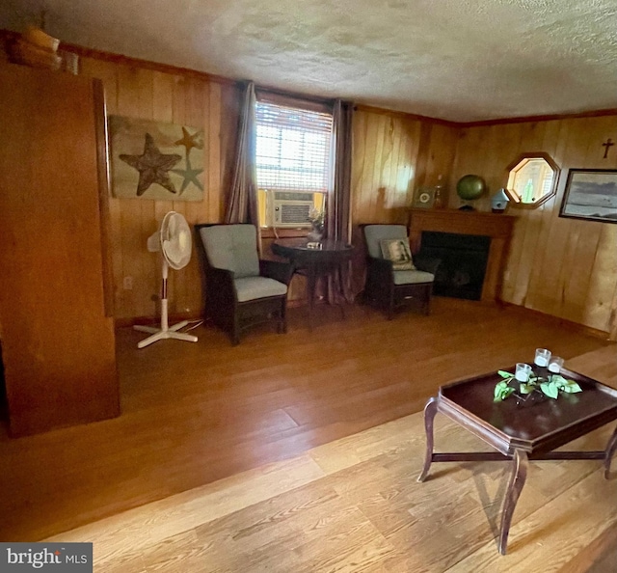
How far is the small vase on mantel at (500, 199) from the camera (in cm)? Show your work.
Edges: (501, 188), (501, 212)
Real size ≈ 28.6 cm
Size in pixels = 212 - 188 = 24 px
Focal length ≈ 400 px
Distance = focal length * real size / size in pixels = 400 * 28.6 / 24 = 476.7 cm
